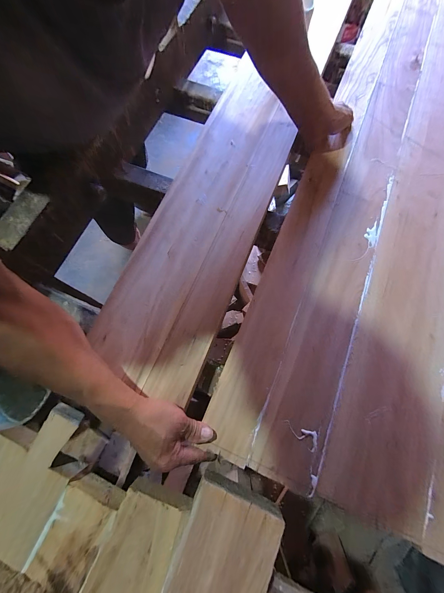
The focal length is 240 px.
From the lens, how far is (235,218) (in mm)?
463

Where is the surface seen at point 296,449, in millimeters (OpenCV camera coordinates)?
(108, 220, 346)

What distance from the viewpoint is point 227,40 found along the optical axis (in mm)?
761

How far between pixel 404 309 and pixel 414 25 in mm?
848

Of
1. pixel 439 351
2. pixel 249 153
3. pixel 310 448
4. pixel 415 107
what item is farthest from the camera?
pixel 415 107

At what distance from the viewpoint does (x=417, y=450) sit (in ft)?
1.138

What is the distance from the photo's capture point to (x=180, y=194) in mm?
475

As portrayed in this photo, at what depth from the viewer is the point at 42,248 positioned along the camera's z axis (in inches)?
17.76

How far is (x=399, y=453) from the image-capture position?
1.133 feet

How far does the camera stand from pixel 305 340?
38.9cm

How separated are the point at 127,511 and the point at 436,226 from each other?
702 mm

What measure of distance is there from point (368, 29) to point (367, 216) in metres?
0.615

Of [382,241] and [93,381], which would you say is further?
[382,241]

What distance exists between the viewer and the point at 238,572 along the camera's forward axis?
1.004 ft

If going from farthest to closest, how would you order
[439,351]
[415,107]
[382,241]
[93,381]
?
1. [415,107]
2. [382,241]
3. [439,351]
4. [93,381]

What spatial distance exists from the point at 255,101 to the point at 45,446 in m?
0.777

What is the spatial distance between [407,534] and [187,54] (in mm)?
1088

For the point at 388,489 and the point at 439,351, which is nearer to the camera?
the point at 388,489

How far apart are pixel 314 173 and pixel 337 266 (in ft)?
0.668

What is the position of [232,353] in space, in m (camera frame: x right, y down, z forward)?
(0.018, 0.092, 0.391)

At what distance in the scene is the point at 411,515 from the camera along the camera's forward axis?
32.3 centimetres

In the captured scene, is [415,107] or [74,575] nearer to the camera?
[74,575]

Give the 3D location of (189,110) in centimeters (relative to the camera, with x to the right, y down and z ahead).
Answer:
(-9.1, -52.5, 68.3)
